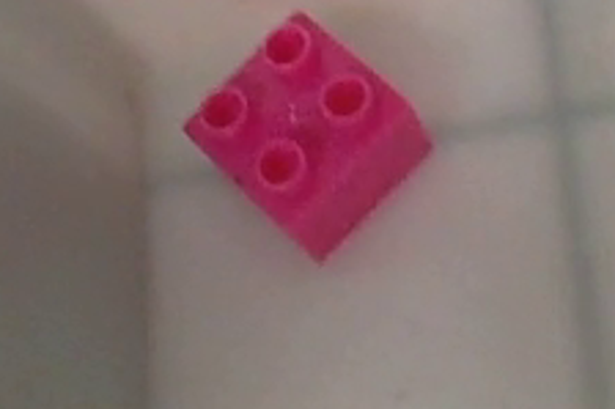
What width must the gripper clear to close on the magenta brick? In mm, please. No need to be exact. -> 37
